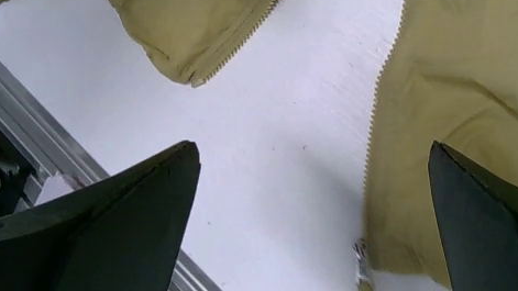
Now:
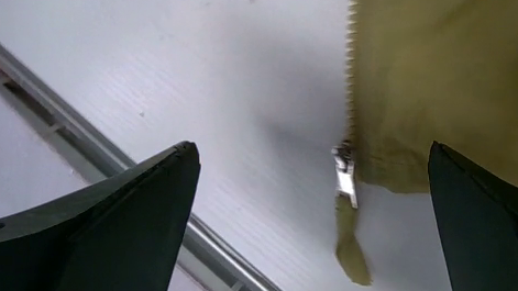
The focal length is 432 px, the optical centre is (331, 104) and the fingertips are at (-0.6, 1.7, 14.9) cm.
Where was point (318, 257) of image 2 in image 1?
out of view
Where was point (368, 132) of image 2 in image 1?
[376, 232]
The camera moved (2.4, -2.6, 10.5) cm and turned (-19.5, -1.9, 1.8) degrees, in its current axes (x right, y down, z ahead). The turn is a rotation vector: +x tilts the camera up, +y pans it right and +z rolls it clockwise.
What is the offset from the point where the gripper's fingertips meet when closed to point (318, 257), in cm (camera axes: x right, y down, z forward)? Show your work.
Match in image 1: out of view, so can't triangulate
Depth by eye ≈ 21.4 cm
Right of the camera = (x - centre x) × depth / focal length = (318 - 331) × 21.4 / 432 = -0.6 cm
Down from the camera = (y - centre y) × depth / focal length = (257 - 104) × 21.4 / 432 = 7.6 cm
From the fingertips = (right, down, depth) - fingertips = (-0.6, 7.6, 21.4) - (-0.6, 1.7, 14.9) = (0.0, 5.9, 6.5) cm
Is that point where the fingertips would close? no
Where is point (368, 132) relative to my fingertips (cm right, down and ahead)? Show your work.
Match in image 1: (376, 232)
Lens distortion: small
Without the rotation = (376, 232) rotated by (19.5, 1.9, -1.8) degrees = (390, 80)
Shift in y = 80 - 132 = -52 px
Pixels from centre = 80 - 104 = -24 px
Depth = (focal length × move down - pixels from centre × move ahead) / shift = (432 × (-2.6) - (-24) × 10.5) / (-52) = (-1123.2 - (-252)) / (-52) = -871.2 / (-52) = 16.8 cm
Right of the camera = (x - centre x) × depth / focal length = (368 - 331) × 16.8 / 432 = 1.4 cm
Down from the camera = (y - centre y) × depth / focal length = (132 - 104) × 16.8 / 432 = 1.1 cm
From the fingertips = (right, down, depth) - fingertips = (1.4, 1.1, 16.8) - (-0.6, 1.7, 14.9) = (2.0, -0.6, 1.9) cm
Is that point where the fingertips would close? no
